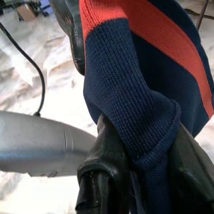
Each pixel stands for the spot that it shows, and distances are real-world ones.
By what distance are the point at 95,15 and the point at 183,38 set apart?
0.225 ft

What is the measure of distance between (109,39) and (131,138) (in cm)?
3.5

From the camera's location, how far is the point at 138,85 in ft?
0.19

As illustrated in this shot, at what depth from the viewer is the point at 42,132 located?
0.27m

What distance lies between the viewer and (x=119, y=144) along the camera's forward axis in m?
0.06

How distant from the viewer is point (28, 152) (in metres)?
0.26

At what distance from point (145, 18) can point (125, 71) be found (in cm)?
4.8

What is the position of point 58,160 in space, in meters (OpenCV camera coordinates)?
(-0.076, 0.084, 0.287)

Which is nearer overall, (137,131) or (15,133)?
(137,131)

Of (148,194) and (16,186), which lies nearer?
(148,194)

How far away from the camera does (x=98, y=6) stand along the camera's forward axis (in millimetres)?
65

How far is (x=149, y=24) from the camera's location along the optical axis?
0.307 ft

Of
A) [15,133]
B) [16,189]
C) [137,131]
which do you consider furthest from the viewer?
[16,189]

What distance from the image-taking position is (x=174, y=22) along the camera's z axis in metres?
0.10

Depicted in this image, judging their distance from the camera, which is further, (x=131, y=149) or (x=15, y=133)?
(x=15, y=133)

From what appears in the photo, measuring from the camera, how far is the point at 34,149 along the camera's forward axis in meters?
0.26

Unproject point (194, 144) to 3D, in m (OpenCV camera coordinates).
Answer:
(0.030, 0.013, 0.059)

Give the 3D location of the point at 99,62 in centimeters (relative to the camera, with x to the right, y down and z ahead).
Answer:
(-0.3, -1.6, 6.4)

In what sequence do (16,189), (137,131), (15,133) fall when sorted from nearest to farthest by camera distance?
1. (137,131)
2. (15,133)
3. (16,189)

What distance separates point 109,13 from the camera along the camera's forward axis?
63mm

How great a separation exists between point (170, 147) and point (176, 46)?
0.07m

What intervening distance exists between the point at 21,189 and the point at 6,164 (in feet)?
3.05

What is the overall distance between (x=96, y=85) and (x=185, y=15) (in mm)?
78
